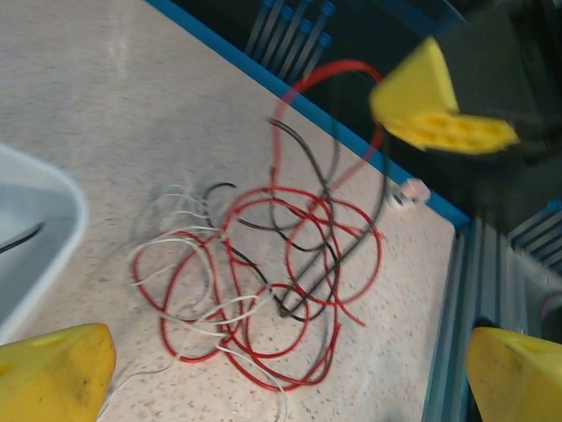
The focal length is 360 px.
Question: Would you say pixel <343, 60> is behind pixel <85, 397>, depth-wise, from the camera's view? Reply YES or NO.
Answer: YES

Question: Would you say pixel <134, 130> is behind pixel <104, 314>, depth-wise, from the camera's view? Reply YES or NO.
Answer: YES

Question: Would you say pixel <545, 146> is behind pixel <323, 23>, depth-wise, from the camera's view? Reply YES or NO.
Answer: NO

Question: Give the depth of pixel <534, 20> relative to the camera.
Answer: 15.9 centimetres

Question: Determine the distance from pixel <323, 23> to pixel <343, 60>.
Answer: 6.1 centimetres

